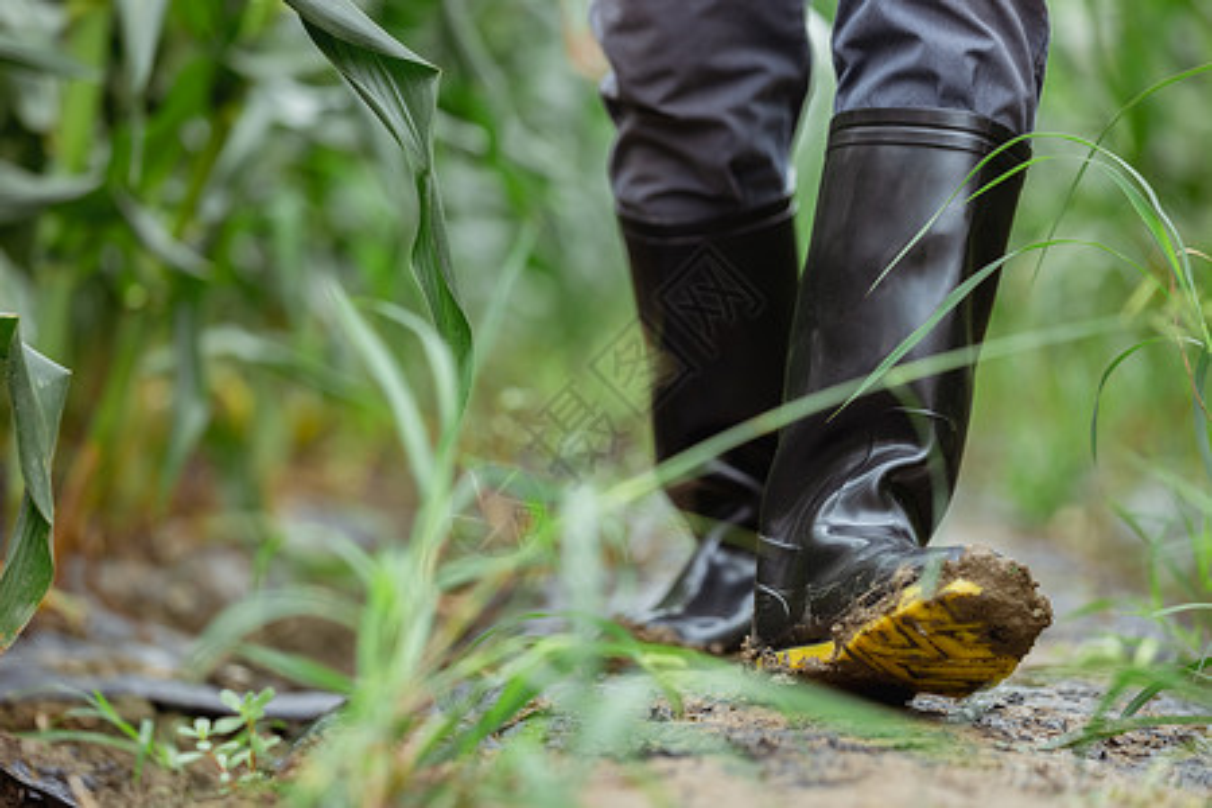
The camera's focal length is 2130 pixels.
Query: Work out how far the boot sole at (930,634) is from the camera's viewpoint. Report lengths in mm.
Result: Depth: 1296 millimeters.
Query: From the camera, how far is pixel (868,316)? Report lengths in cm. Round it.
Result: Estimated at 146 centimeters.
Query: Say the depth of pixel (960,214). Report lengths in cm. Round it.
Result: Depth: 145 centimeters.
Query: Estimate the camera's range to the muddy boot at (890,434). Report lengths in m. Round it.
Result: Maybe 1.46 meters.
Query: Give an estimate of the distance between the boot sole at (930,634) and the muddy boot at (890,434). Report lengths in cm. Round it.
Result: Around 21 centimeters.
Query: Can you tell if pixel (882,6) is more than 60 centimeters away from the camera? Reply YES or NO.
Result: YES
